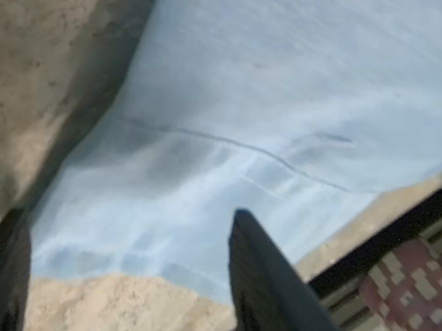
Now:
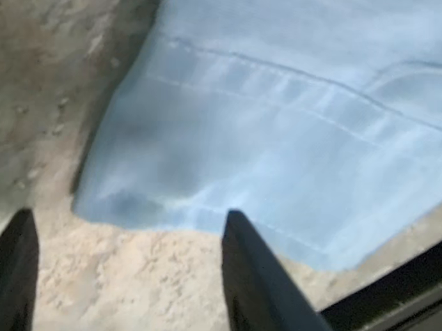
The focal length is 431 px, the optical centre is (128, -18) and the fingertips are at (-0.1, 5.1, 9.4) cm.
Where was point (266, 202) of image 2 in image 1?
[188, 246]
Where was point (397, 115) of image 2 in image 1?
[303, 176]
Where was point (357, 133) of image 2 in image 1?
[270, 190]
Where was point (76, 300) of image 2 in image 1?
out of view
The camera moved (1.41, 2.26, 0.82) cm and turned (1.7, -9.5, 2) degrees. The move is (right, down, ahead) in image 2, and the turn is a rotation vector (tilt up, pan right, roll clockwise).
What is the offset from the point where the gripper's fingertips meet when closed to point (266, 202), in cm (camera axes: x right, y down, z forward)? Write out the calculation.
Match in image 1: (188, 246)
Lens distortion: small, but non-square pixels can throw off triangulation
Depth by eye ≈ 11.1 cm
Right of the camera ≈ 3.6 cm
Down from the camera ≈ 5.3 cm
Offset = (right, down, depth) - fingertips = (3.6, 5.3, 11.1) - (-0.1, 5.1, 9.4) = (3.7, 0.2, 1.7) cm
Between the fingers? maybe
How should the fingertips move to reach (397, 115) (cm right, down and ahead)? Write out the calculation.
Match in image 1: (303, 176)
Lens distortion: small, but non-square pixels can throw off triangulation
Depth by eye ≈ 10.2 cm
Right of the camera ≈ 6.4 cm
Down from the camera ≈ 3.0 cm
Offset = (right, down, depth) - fingertips = (6.4, 3.0, 10.2) - (-0.1, 5.1, 9.4) = (6.5, -2.1, 0.8) cm
Between the fingers? no
